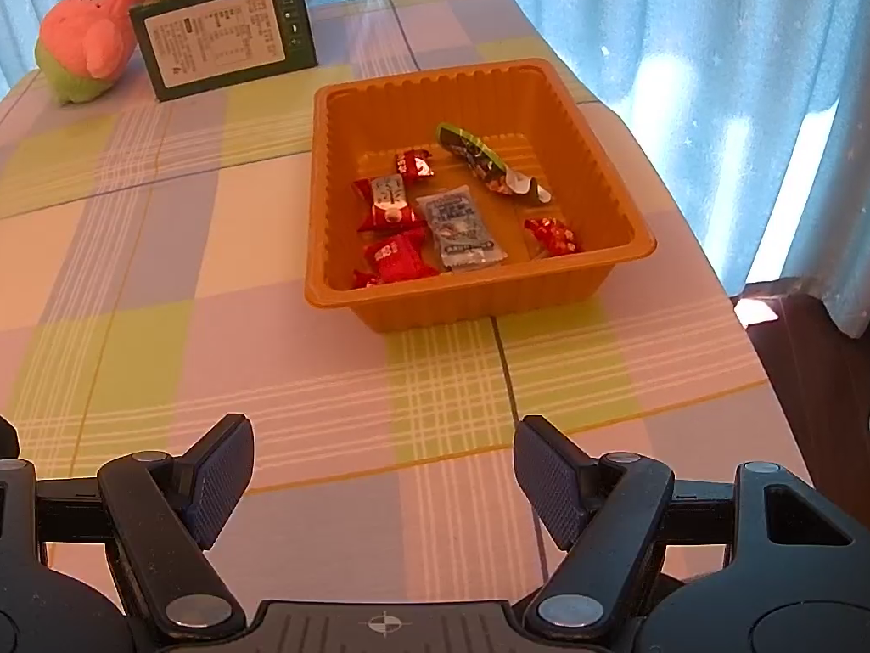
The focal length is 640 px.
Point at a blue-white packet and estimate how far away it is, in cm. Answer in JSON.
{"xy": [458, 228], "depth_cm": 46.5}
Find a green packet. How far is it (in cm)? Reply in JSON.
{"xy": [475, 152], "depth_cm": 52.1}
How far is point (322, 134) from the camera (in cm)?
50.9
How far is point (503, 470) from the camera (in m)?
0.350
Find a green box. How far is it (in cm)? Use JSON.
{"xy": [225, 42], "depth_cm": 70.2}
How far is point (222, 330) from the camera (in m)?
0.458
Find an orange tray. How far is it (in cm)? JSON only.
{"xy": [620, 211], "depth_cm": 39.8}
